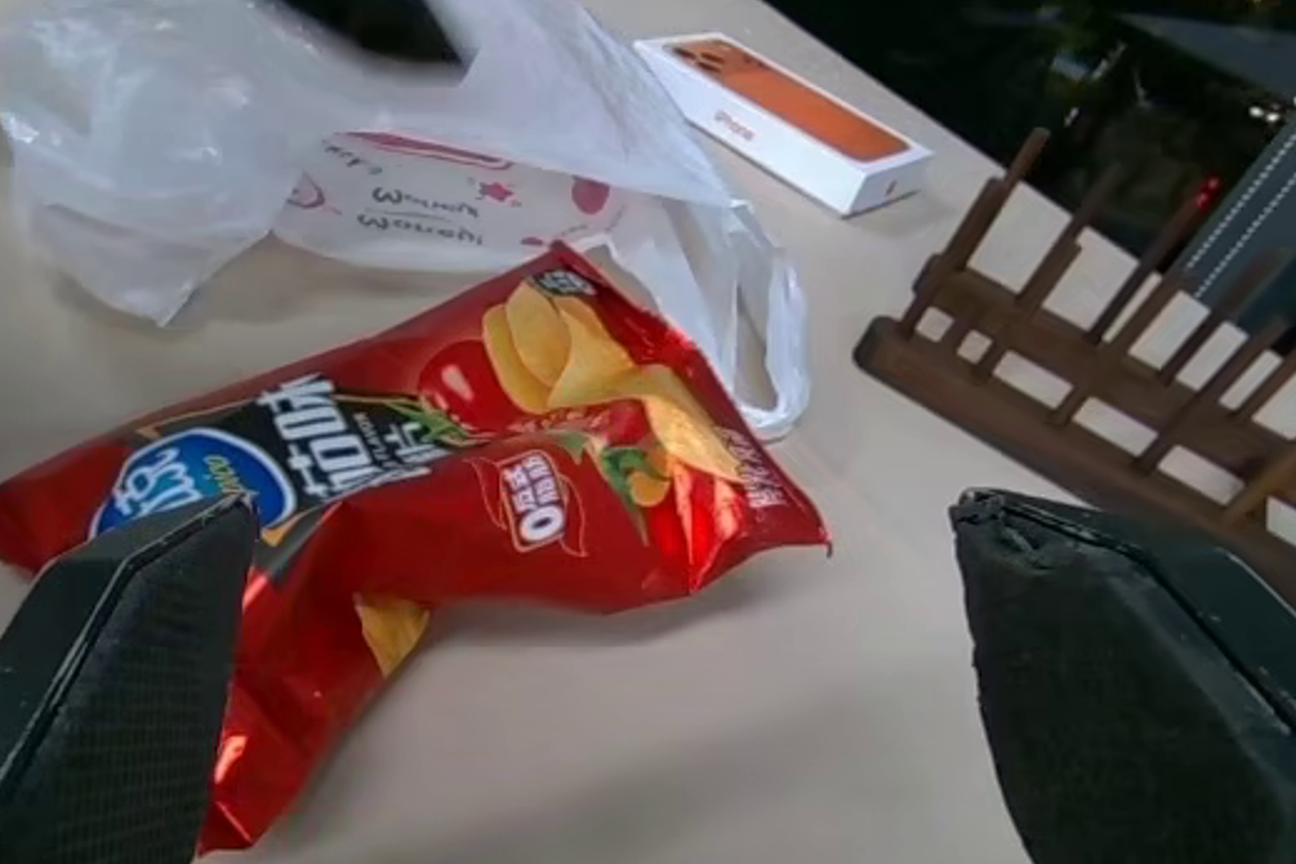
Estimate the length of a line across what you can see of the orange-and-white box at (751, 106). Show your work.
Actual size ≈ 18.6 cm
Edge pixels: (637, 42), (907, 194)
Size in pixels = √((907 − 637)² + (194 − 42)²) = 310 px
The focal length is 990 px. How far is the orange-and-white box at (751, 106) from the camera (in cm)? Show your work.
Depth = focal length × actual size ÷ size in pixels = 990 × 18.6 ÷ 310 = 59.4 cm
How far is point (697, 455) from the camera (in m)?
0.258
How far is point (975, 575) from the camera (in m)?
0.097
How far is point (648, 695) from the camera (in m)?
0.263
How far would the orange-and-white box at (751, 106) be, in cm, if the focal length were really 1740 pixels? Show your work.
Depth = focal length × actual size ÷ size in pixels = 1740 × 18.6 ÷ 310 = 104.4 cm
